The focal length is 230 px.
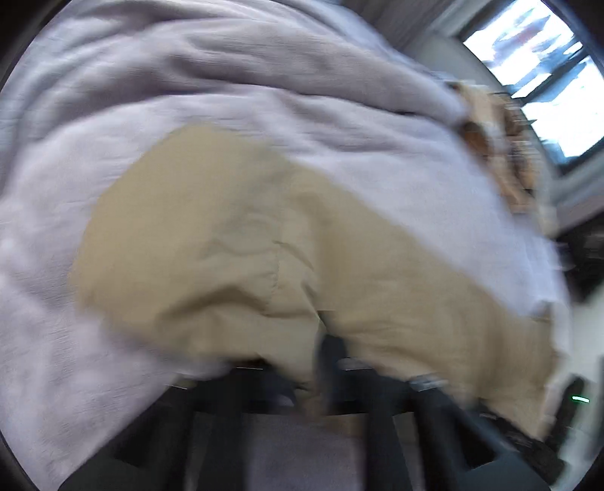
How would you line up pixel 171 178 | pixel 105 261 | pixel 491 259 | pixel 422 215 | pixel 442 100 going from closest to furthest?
pixel 105 261 → pixel 171 178 → pixel 422 215 → pixel 491 259 → pixel 442 100

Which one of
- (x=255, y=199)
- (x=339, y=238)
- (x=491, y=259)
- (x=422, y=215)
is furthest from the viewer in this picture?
(x=491, y=259)

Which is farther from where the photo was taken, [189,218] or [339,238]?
[339,238]

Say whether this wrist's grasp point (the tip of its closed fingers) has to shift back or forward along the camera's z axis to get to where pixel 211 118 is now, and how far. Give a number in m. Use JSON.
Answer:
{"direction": "forward", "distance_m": 0.031}

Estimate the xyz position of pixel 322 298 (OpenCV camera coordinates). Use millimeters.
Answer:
(10, 23, 129)

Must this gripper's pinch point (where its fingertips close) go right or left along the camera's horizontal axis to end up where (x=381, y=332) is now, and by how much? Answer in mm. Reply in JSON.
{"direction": "right", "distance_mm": 49}

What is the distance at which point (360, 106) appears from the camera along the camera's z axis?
26.6cm

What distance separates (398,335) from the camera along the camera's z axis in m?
0.142

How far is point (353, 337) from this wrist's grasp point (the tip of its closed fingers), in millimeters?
33

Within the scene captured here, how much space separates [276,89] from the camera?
0.204 m

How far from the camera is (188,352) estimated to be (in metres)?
0.089

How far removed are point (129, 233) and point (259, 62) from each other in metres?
0.217

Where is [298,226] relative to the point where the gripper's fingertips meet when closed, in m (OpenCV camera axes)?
(-0.003, -0.053, 0.005)

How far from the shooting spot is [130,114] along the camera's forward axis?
0.123 metres

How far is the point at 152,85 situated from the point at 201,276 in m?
0.192

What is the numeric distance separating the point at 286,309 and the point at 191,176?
0.257 feet

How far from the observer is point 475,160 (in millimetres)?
490

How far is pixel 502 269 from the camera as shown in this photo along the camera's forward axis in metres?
0.298

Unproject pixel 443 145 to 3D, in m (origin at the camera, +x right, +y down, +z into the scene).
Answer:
(0.287, -0.231, 0.381)

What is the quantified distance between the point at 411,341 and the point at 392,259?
0.199 ft

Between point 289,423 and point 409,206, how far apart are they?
0.769 ft

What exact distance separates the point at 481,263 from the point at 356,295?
0.254m

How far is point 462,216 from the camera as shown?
29.2cm

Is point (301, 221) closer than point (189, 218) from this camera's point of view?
No

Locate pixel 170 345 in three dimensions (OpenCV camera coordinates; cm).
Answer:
(-6.0, 3.9, 8.6)

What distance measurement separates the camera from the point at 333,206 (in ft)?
0.500

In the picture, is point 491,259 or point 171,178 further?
point 491,259
